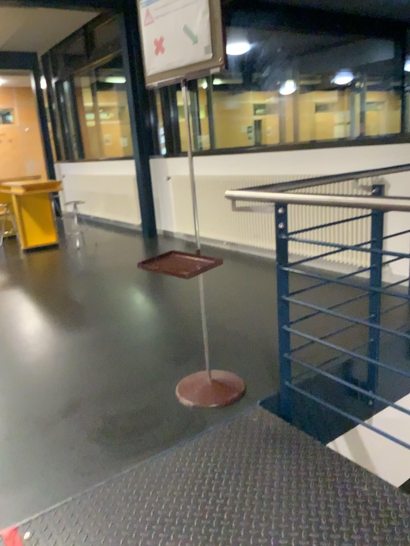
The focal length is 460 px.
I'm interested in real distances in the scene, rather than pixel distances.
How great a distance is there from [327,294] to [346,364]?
0.62 m

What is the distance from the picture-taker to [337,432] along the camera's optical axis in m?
2.37

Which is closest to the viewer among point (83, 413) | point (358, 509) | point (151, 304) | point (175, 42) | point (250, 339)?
point (358, 509)

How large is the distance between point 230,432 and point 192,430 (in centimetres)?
17

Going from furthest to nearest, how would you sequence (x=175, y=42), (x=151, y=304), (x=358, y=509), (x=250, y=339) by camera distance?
(x=151, y=304), (x=250, y=339), (x=175, y=42), (x=358, y=509)

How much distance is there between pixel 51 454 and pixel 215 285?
2221 millimetres

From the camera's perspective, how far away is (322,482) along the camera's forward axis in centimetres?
162

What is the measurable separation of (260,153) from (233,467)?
3563 mm

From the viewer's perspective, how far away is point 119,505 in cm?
158

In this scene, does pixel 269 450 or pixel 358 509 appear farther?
pixel 269 450

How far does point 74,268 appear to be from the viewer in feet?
16.1

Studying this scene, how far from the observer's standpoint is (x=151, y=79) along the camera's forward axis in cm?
204

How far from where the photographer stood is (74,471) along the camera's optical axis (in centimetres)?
177

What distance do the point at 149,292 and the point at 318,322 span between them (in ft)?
5.75

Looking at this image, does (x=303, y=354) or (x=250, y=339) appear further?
(x=250, y=339)

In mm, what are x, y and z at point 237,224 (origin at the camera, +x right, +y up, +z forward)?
(354, 462, 4906)

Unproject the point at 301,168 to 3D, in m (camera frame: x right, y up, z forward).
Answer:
(0.90, 0.92, 4.26)

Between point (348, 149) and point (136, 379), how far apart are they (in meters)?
2.59

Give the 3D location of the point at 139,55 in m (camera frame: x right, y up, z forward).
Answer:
(-0.30, 0.96, 2.07)

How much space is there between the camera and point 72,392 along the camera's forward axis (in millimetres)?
2373

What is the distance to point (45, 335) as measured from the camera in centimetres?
319

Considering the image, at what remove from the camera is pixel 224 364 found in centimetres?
256

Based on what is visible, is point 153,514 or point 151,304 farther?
point 151,304
